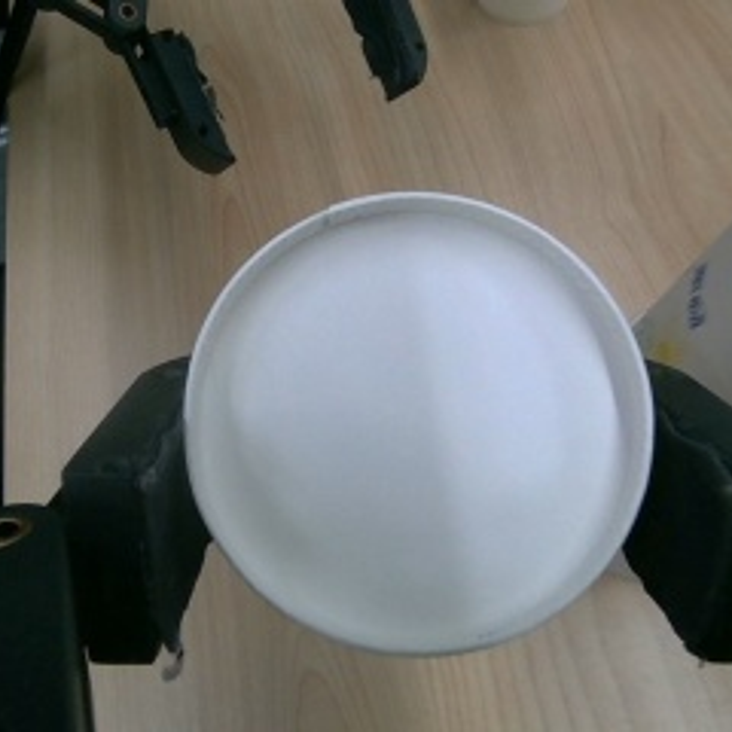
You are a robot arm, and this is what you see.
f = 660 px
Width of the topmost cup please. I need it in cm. About 5.4 centimetres
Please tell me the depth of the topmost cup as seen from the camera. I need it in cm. About 8.0 centimetres
